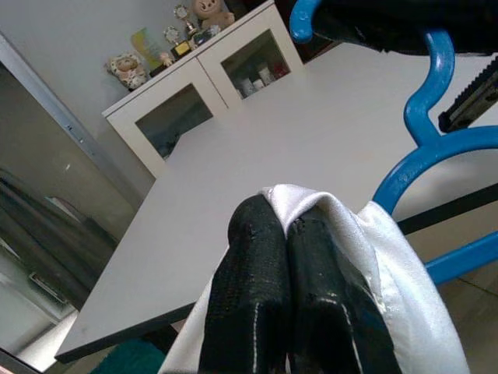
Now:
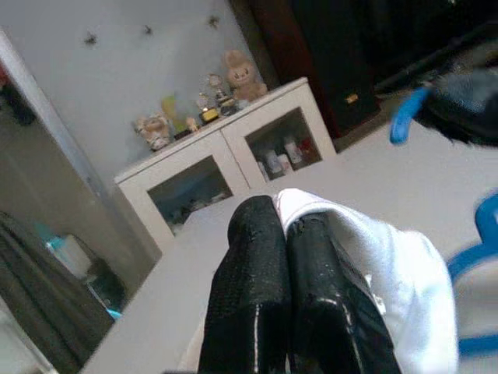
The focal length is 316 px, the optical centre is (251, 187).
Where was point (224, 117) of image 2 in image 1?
[198, 46]
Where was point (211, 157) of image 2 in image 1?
[191, 84]
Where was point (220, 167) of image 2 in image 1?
[200, 92]
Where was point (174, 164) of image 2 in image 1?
[157, 93]
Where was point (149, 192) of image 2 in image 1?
[136, 122]
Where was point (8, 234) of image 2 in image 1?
[1, 182]
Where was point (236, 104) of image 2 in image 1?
[208, 30]
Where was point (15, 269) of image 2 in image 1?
[17, 215]
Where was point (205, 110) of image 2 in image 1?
[177, 44]
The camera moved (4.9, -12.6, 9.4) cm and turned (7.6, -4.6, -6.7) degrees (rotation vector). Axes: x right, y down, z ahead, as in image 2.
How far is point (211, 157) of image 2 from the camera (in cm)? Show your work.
Match in image 1: (191, 84)
Lens distortion: small
With the camera's turn undone = (191, 84) rotated by (-7.6, 4.6, 6.7) degrees = (228, 125)
Parallax in y = 125 − 157 = -32 px
Pixels from centre = 125 − 187 = -62 px
Depth = (focal length × move down − pixels from centre × move ahead) ÷ parallax = (316 × (-12.6) − (-62) × 9.4) ÷ (-32) = (-3981.6 − (-582.8)) ÷ (-32) = -3398.8 ÷ (-32) = 106.2 cm
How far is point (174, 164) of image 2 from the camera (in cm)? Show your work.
Match in image 1: (157, 93)
Lens distortion: small
With the camera's turn undone = (157, 93) rotated by (-7.6, 4.6, 6.7) degrees = (195, 130)
Parallax in y = 130 − 164 = -34 px
Pixels from centre = 130 − 187 = -57 px
Depth = (focal length × move down − pixels from centre × move ahead) ÷ parallax = (316 × (-12.6) − (-57) × 9.4) ÷ (-34) = (-3981.6 − (-535.8)) ÷ (-34) = -3445.8 ÷ (-34) = 101.3 cm
